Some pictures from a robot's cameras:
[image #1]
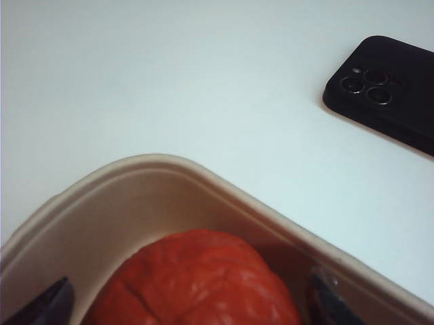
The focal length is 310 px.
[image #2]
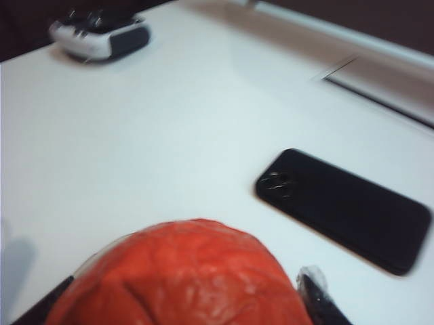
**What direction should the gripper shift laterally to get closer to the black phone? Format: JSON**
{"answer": "right"}

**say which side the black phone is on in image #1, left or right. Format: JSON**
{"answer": "right"}

